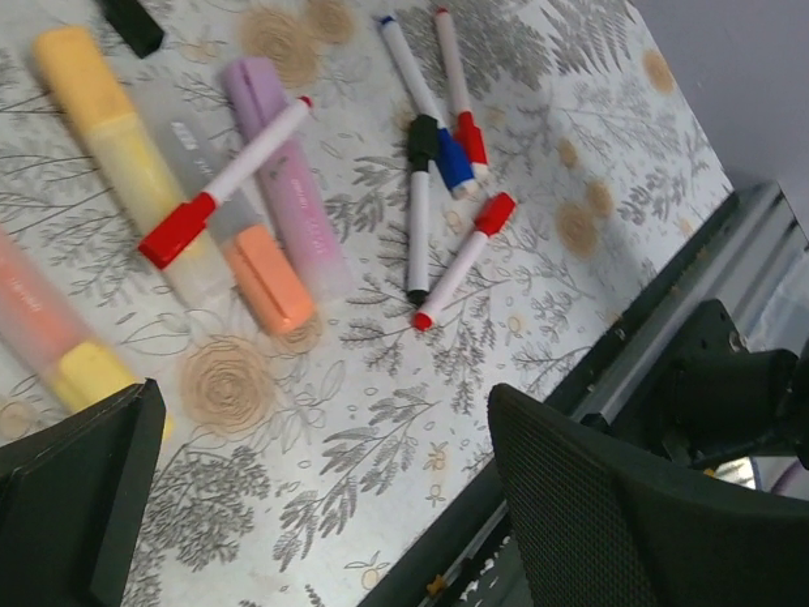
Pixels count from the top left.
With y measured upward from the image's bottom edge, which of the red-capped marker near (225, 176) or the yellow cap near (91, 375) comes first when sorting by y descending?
the red-capped marker
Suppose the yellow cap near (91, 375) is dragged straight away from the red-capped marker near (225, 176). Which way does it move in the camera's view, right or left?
left
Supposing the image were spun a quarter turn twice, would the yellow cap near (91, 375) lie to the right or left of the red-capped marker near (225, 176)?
right
